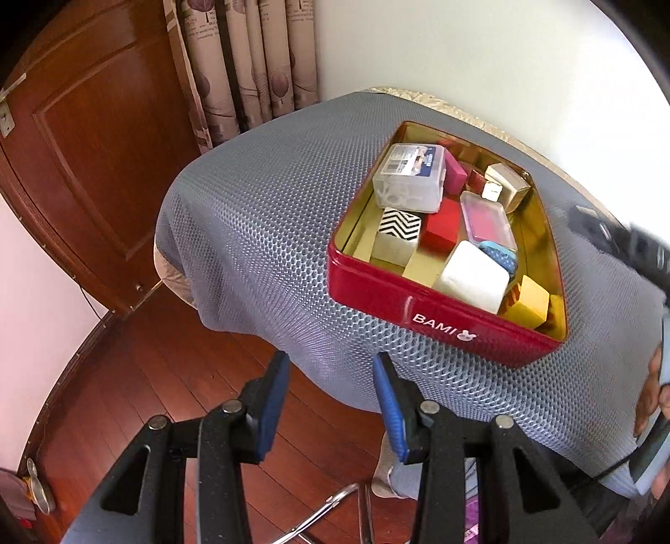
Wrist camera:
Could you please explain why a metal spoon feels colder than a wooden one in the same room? Metal conducts heat away from your hand faster than wood does, so it feels colder even at the same temperature.
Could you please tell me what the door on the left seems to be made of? Brown wood
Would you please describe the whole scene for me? A red tin with a gold-coloured inside sits on a table draped with a textured grey cover, and it holds colourful blocks and small plastic boxes. Dark gripper fingers, some with blue parts, reach in from the bottom and right, and a hand is visible at the right edge. Behind them are a reddish-brown floor, a brown door, a patterned curtain and pale walls.
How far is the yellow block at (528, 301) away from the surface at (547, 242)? 77mm or so.
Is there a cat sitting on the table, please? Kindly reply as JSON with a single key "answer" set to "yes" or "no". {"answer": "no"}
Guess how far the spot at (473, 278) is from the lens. Roughly 156mm.
